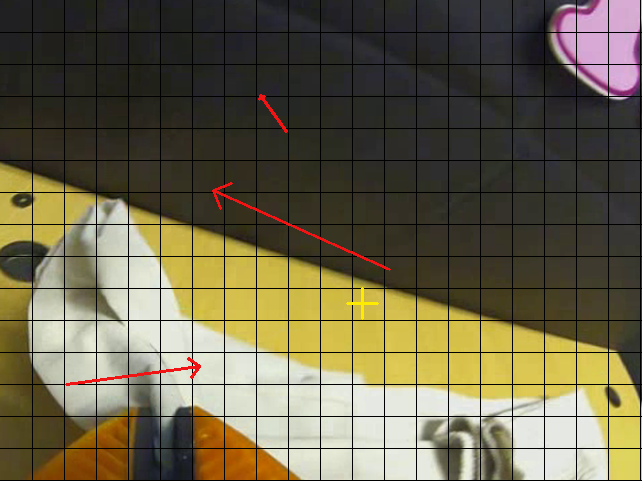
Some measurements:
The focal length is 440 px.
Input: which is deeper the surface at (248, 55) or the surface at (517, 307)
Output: surface at (517, 307)
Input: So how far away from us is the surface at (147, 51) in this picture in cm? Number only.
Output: 27
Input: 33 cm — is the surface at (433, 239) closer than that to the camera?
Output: Nope.
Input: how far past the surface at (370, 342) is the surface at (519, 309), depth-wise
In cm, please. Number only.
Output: 13
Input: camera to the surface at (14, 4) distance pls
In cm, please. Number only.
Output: 22
